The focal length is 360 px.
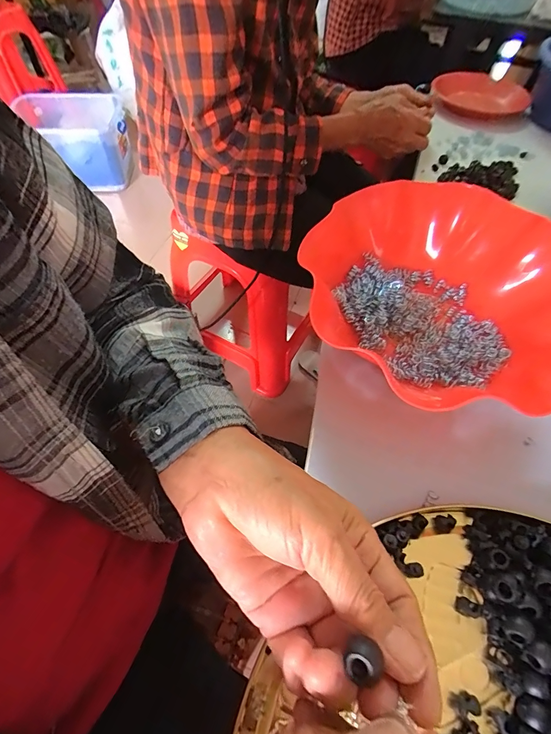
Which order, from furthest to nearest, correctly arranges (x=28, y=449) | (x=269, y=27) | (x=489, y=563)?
1. (x=269, y=27)
2. (x=489, y=563)
3. (x=28, y=449)

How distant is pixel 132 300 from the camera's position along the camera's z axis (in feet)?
0.937

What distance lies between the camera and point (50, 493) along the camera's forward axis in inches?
7.75

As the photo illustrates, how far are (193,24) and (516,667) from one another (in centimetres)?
69.7

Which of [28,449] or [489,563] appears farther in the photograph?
[489,563]

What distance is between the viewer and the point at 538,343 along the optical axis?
29.0 centimetres

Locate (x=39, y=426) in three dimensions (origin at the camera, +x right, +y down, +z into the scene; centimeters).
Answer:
(-11.9, 3.0, 18.0)

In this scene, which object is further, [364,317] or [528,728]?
[364,317]

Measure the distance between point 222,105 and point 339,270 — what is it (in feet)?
1.197

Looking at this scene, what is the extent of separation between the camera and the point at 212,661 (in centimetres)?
36.7

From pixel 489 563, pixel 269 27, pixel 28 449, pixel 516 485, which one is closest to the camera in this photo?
pixel 28 449

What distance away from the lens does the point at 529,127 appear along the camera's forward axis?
0.707m

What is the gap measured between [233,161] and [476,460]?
543mm

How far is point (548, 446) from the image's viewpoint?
28.0 centimetres

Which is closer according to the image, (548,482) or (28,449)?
(28,449)

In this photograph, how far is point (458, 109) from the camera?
28.88 inches

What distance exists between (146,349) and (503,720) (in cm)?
30.2

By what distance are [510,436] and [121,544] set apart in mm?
312

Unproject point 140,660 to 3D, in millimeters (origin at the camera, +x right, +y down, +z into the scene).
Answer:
(-133, 288, 351)

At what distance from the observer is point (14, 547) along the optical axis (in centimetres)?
19.3

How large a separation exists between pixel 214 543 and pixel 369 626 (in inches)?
3.07

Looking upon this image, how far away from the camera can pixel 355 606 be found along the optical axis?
0.498 ft

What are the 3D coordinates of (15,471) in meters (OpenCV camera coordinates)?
(-0.125, 0.050, 0.172)
